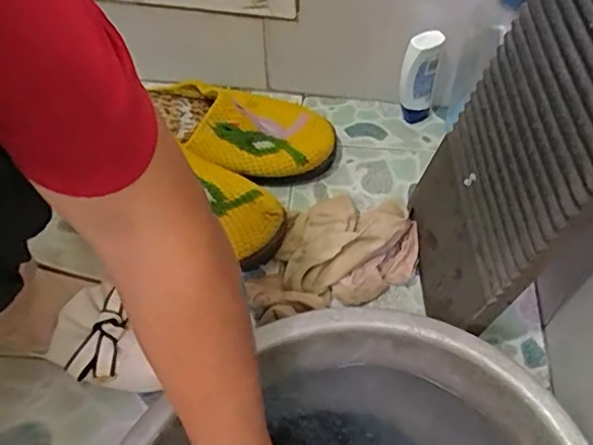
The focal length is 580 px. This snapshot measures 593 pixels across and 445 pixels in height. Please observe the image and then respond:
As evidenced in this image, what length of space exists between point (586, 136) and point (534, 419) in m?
0.220

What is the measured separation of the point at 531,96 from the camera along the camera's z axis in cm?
42.1

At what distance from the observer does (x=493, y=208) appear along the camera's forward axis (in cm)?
46.0

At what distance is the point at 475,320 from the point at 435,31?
0.359 metres

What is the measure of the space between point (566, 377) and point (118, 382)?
41.2 cm

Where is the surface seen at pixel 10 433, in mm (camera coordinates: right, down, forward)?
(-248, 185, 543)

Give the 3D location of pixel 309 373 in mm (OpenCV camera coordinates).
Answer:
(12, 126, 484)

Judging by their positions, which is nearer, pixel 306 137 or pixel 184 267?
pixel 184 267

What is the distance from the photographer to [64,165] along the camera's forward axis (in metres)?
0.257

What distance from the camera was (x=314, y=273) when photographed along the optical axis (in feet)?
1.990

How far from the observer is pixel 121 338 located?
1.789 feet

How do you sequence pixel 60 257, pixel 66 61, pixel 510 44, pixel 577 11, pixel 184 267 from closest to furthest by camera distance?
pixel 66 61, pixel 184 267, pixel 577 11, pixel 510 44, pixel 60 257

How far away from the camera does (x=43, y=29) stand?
244 mm

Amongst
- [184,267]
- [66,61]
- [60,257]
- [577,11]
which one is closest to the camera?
[66,61]

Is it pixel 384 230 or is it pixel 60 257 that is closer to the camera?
pixel 384 230

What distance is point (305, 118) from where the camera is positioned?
2.304ft

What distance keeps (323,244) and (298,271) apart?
0.043m

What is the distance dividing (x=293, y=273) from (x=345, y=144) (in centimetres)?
22.0

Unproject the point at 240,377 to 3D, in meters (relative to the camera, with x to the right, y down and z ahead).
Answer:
(-0.033, 0.095, 0.362)

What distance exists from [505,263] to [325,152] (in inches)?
12.18

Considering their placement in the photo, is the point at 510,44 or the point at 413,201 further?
the point at 413,201

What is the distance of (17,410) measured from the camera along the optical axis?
552 mm

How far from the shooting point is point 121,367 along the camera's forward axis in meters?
0.545
